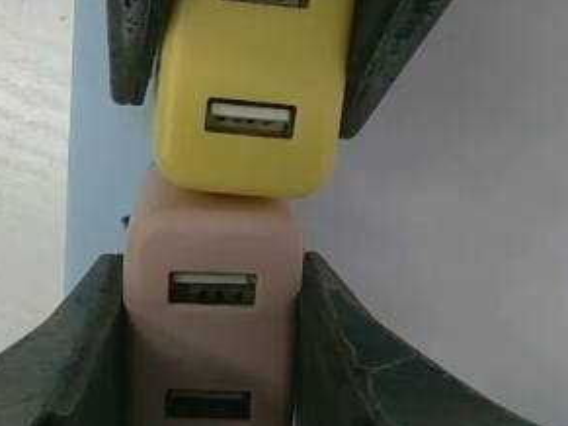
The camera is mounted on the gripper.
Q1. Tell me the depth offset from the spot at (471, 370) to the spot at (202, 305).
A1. Roughly -9.1 cm

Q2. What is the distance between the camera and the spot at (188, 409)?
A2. Roughly 12.5 cm

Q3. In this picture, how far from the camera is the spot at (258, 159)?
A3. Roughly 11.6 cm

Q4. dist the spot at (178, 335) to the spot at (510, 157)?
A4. Roughly 10.7 cm

